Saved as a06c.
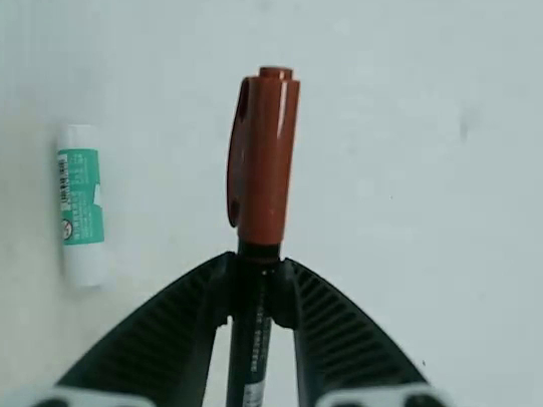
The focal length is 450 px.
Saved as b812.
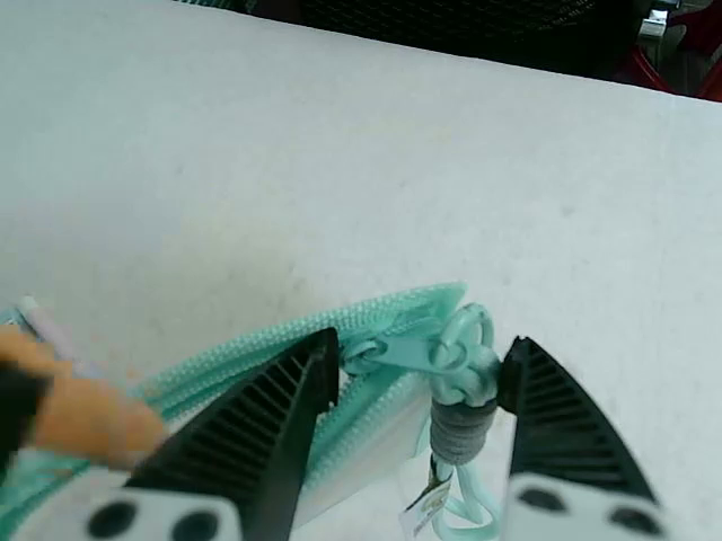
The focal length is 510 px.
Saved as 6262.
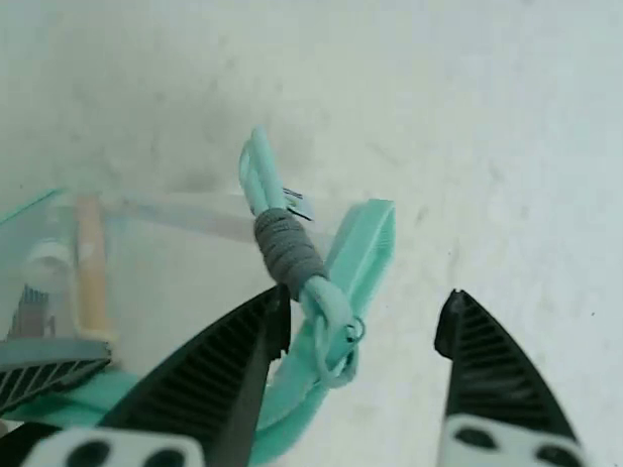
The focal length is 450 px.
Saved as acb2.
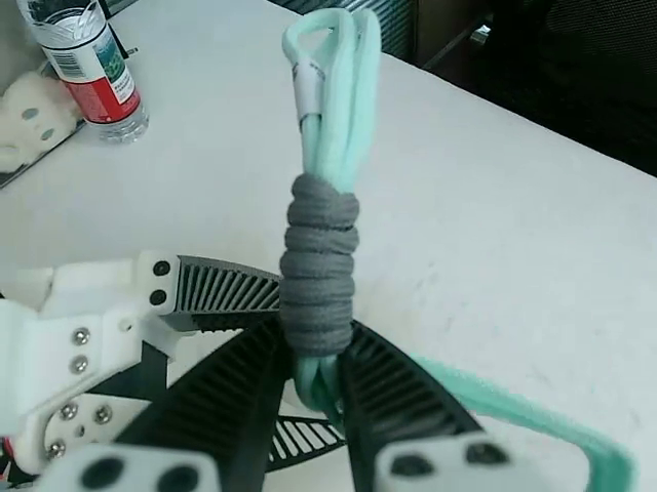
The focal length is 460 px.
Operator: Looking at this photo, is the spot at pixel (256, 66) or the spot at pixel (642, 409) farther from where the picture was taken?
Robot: The spot at pixel (256, 66).
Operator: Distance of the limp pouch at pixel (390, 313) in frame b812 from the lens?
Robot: 6.0 inches.
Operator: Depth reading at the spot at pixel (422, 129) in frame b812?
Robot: 14.0 inches.
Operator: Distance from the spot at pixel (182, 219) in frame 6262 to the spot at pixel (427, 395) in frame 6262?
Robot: 7.8 inches.
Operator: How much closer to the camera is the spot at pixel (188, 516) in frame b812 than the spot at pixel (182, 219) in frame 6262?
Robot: 8.7 inches.
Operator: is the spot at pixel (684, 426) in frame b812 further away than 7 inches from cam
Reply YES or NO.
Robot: YES.
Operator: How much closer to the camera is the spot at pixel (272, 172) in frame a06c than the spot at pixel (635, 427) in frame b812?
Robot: 6.9 inches.
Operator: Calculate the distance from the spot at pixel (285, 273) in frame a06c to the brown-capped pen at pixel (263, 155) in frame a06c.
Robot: 1.3 inches.
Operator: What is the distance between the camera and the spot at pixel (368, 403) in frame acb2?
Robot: 3.7 inches.
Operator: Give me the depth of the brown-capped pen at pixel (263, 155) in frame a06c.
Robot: 4.6 inches.
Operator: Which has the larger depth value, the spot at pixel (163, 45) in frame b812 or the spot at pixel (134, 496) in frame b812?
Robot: The spot at pixel (163, 45) in frame b812.
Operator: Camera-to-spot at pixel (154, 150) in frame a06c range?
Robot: 10.5 inches.
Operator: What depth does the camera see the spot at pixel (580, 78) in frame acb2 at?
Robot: 24.9 inches.
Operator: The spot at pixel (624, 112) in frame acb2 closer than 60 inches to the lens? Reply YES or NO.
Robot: YES.
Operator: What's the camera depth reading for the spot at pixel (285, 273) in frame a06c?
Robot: 4.9 inches.
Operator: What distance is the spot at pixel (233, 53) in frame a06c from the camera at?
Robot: 11.0 inches.
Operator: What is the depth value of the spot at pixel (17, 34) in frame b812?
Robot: 15.1 inches.
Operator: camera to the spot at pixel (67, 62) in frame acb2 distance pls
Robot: 17.8 inches.
